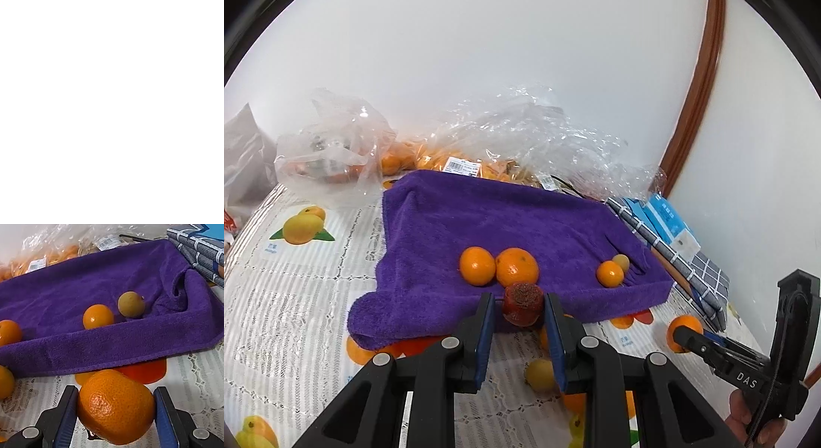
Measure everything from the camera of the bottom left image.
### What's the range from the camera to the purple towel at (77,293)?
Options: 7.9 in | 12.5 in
12.5 in

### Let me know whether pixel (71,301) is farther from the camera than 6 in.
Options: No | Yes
Yes

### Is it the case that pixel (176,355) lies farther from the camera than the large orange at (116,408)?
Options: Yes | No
Yes

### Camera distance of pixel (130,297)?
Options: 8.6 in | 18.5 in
8.6 in

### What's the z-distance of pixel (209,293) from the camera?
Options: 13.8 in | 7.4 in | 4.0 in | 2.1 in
7.4 in

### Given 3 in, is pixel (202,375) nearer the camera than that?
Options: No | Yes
No

